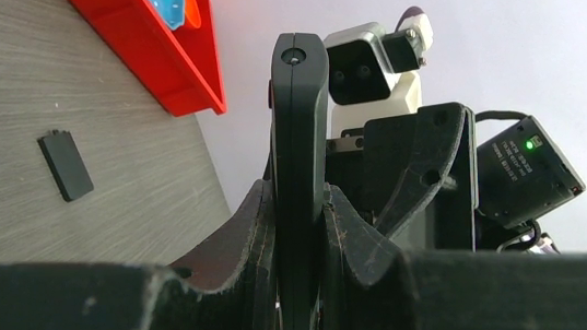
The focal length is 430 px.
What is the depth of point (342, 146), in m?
0.26
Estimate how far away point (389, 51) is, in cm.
24.4
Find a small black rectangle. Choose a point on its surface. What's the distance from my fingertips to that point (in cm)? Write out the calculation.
Where the fingertips would meet: pixel (298, 193), depth ≈ 14.9 cm
Small black rectangle: pixel (58, 146), depth ≈ 35.1 cm
Forward = object depth − fingertip depth = 35.1 − 14.9 = 20.2 cm
Right of the fingertips ≈ -20.3 cm
Down from the fingertips ≈ -1.3 cm
Total distance = √(forward² + right² + down²) = √(20.2² + (-20.3)² + (-1.3)²) = 28.7 cm
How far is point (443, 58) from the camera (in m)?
0.77
